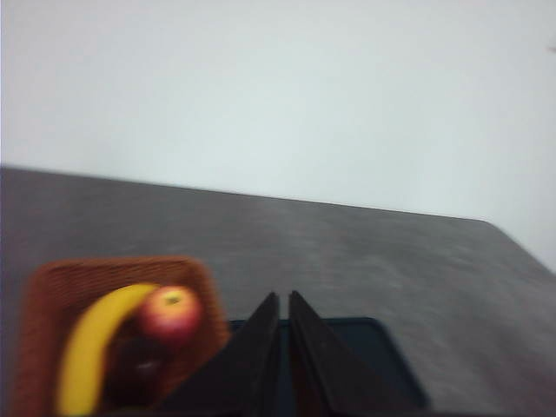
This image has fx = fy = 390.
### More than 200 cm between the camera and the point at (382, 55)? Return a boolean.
false

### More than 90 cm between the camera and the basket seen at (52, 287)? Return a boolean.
false

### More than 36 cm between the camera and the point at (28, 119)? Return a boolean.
true

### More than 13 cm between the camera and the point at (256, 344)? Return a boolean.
false

